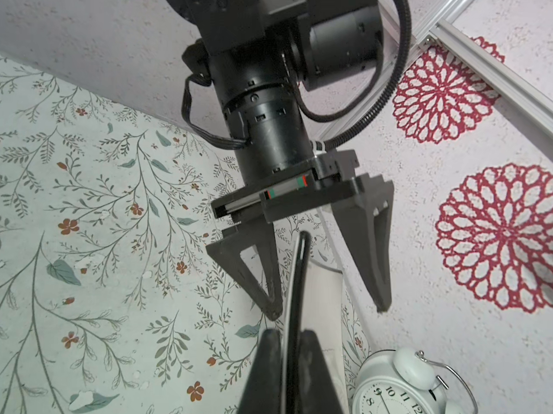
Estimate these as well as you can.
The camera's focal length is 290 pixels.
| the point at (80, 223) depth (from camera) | 32.9 centimeters |
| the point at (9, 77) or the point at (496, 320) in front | the point at (9, 77) |
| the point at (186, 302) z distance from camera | 35.5 centimeters |
